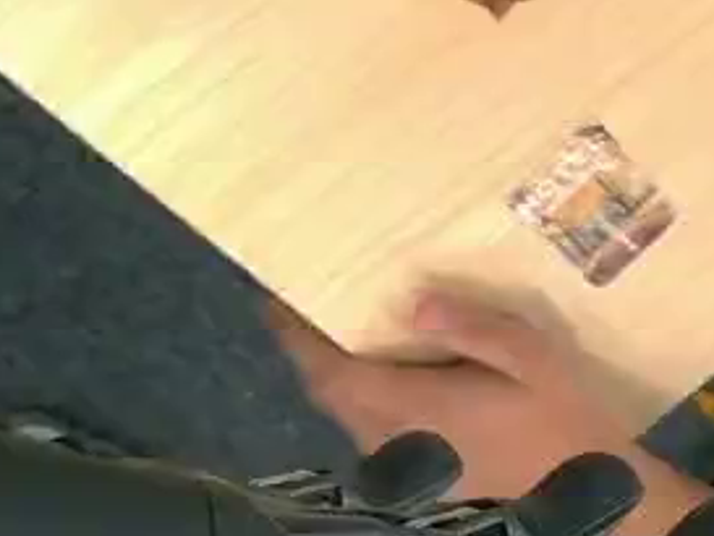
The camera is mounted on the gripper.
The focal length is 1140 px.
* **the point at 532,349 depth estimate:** 53.4 cm
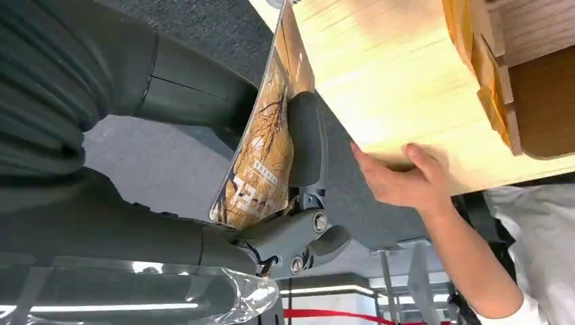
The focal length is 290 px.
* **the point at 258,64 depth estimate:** 127.2 cm
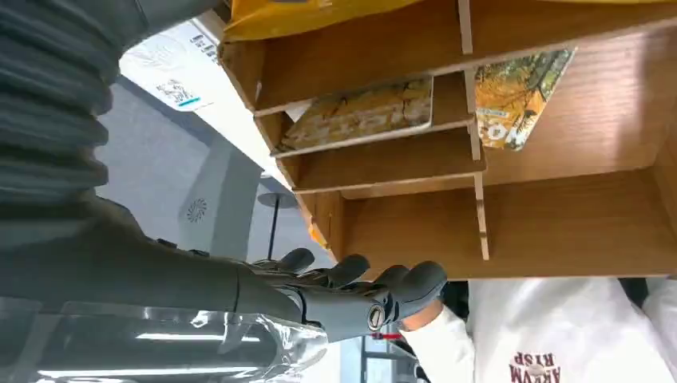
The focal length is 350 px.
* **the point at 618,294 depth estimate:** 69.1 cm
